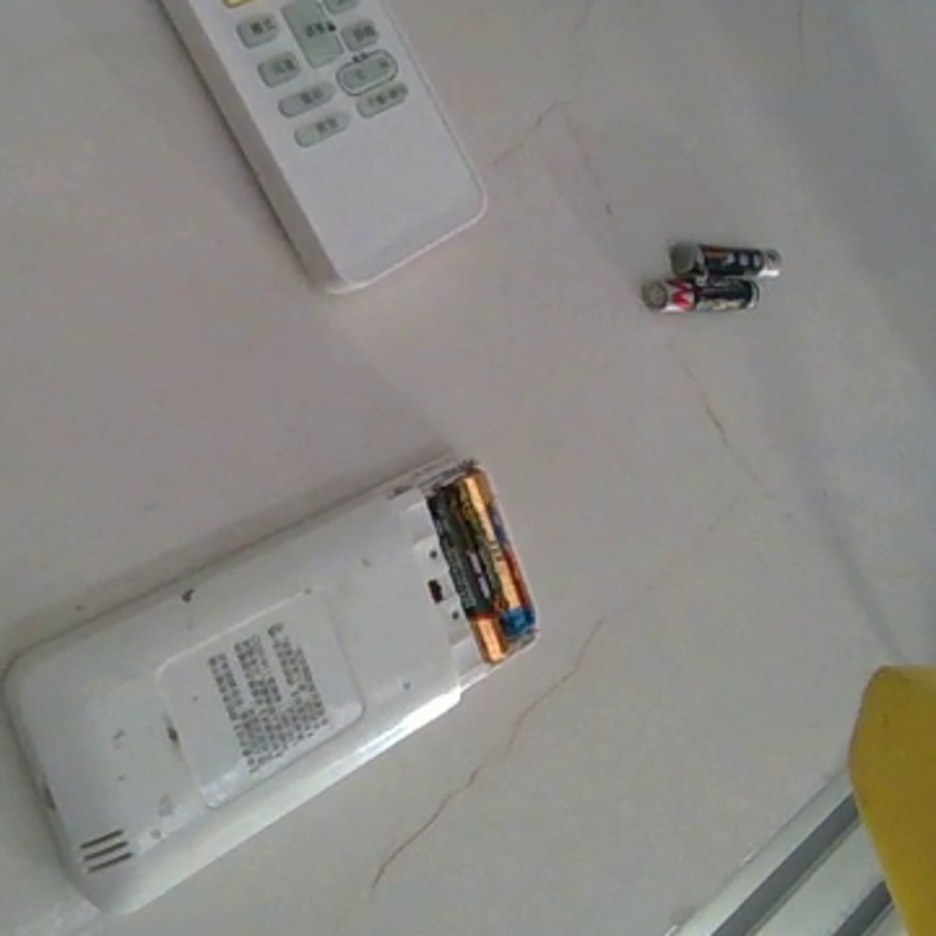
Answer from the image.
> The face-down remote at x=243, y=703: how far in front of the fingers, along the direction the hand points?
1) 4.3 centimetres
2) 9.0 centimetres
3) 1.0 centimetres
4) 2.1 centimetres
2
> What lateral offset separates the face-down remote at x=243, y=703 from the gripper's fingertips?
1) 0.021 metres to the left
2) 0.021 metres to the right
1
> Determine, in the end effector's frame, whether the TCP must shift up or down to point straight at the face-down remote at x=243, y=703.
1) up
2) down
2
